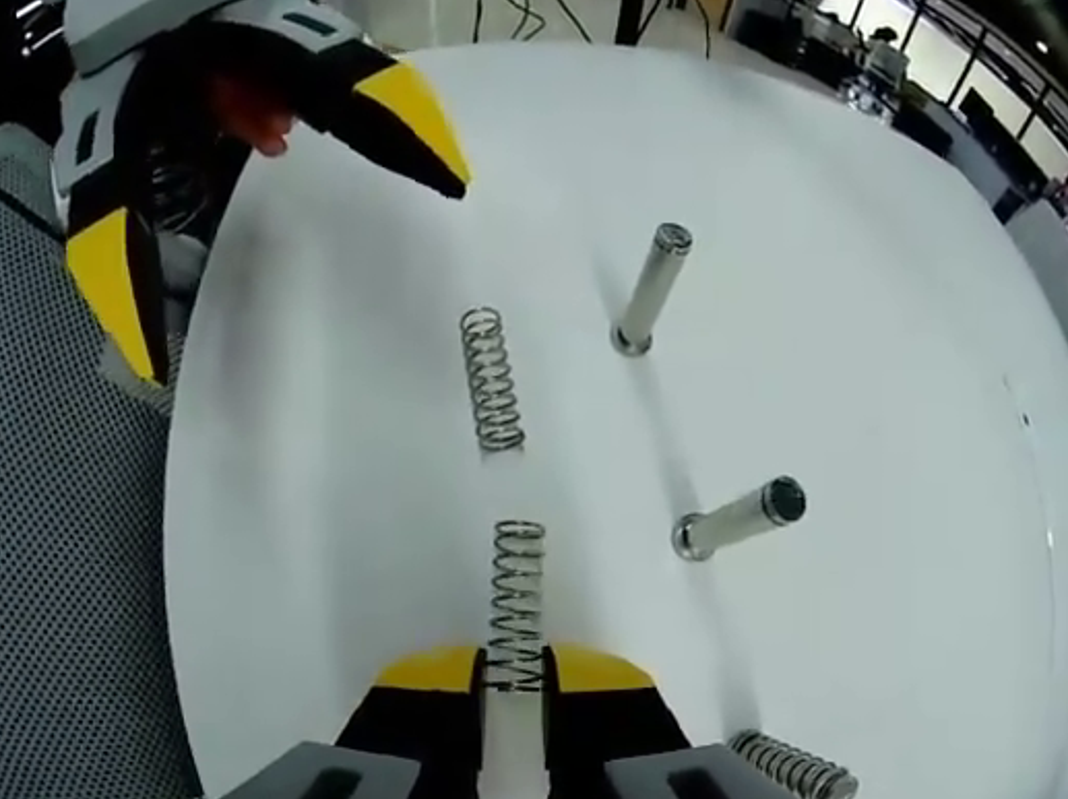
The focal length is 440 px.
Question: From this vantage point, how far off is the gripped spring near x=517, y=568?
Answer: Somewhere near 0.138 meters.

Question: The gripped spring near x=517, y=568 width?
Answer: 0.016 meters, roughly.

